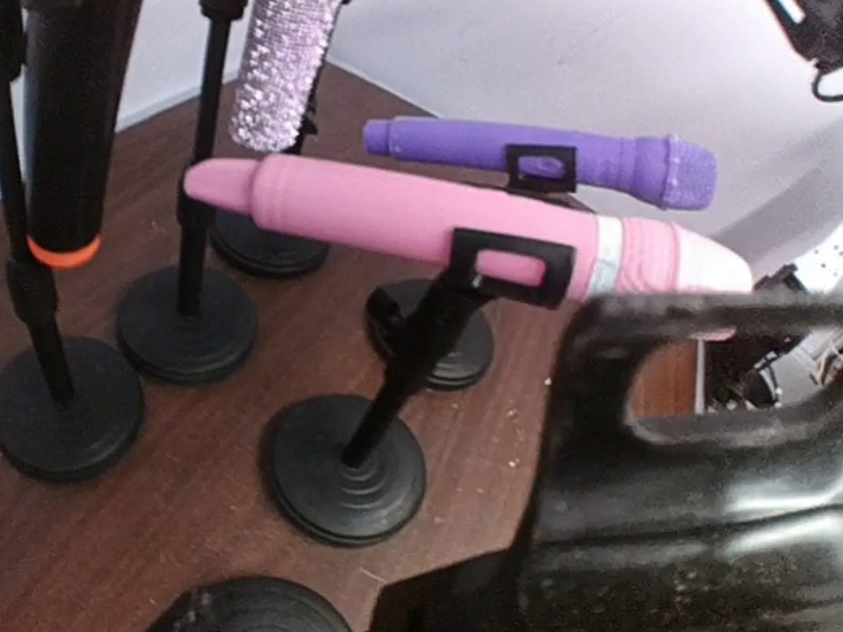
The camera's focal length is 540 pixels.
Seen from the camera, does reaching the black microphone at <81, 39> from its right put the hand between the pink microphone at <395, 213> and the black microphone at <81, 39>? -> yes
Suppose another picture is butted against this photo's right edge. Is the black microphone at <81, 39> nearer that shared border than the opposite edge? -> no
If the camera fired its flash, would the black microphone at <81, 39> catch more of that light than the pink microphone at <395, 213>? -> yes
If the image were displayed upside down on a monitor, which of the black microphone at <81, 39> or the pink microphone at <395, 213> would a viewer see further up the screen? -> the pink microphone
Plotting raw top-origin pixel (x, y) centers on a standard y-up chart, which point sits nearer the chart's top, the black microphone at <81, 39> or the pink microphone at <395, 213>? -> the pink microphone
